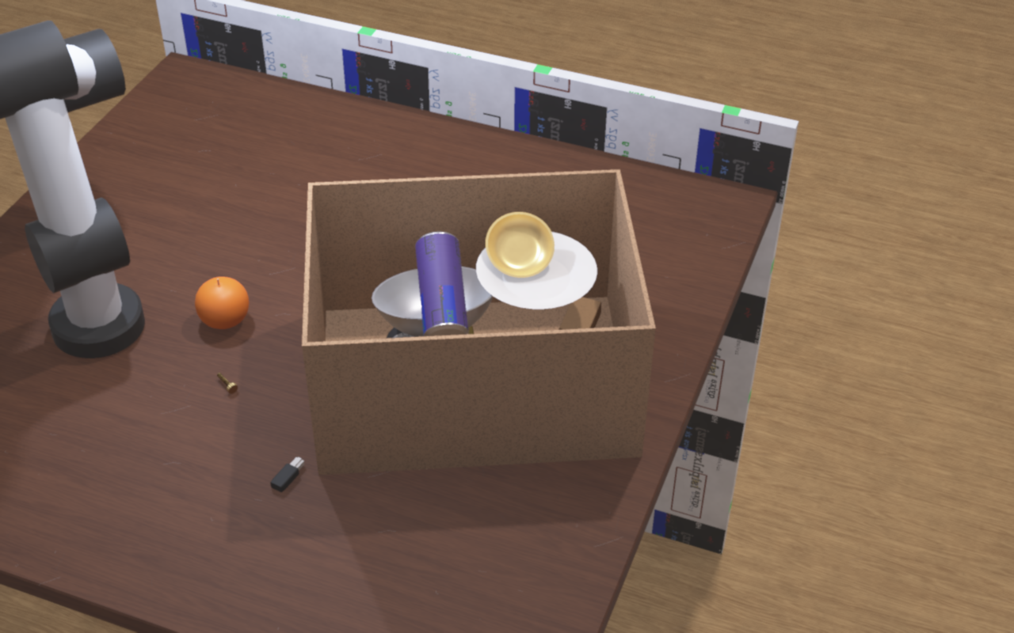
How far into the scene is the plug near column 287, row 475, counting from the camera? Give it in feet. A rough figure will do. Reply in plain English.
Looks like 6 ft.

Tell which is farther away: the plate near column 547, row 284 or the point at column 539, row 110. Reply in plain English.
I think the point at column 539, row 110.

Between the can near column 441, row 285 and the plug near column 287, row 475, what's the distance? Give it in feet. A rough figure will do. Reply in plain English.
approx 1 ft

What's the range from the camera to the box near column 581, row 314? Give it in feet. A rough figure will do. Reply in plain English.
The box near column 581, row 314 sits about 6 ft away.

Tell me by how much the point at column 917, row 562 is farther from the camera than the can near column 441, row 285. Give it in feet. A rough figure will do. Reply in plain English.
By about 4 ft.

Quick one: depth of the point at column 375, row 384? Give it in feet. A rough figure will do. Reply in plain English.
Depth: 5 ft.

